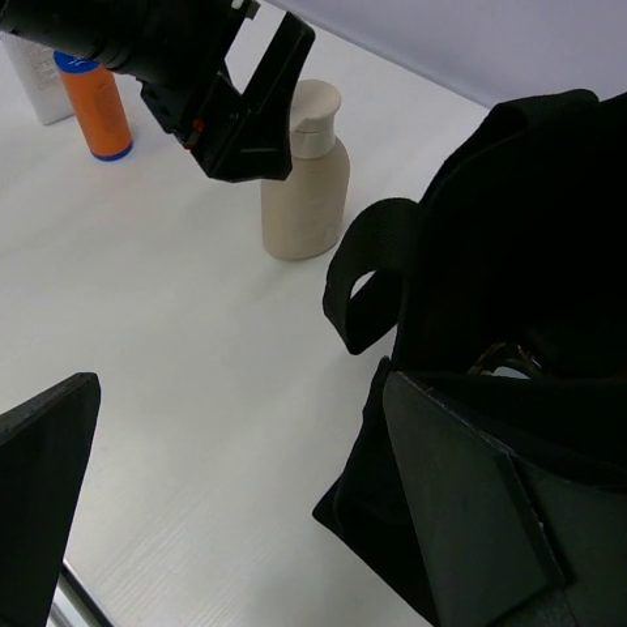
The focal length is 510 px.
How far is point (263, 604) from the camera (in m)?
0.401
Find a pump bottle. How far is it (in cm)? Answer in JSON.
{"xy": [305, 176], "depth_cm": 44.7}
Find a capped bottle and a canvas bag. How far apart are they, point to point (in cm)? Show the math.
Capped bottle: pixel (97, 111), depth ~ 57.8 cm
Canvas bag: pixel (554, 261), depth ~ 33.0 cm
Gap in the image plane ~ 42.0 cm
Depth gap = 57.8 - 33.0 = 24.8 cm
Total distance = sqrt(gap in the image plane**2 + depth gap**2) = sqrt(42.0**2 + 24.8**2) = 48.8 cm
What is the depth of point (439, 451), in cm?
10.8
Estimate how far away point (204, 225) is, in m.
0.585
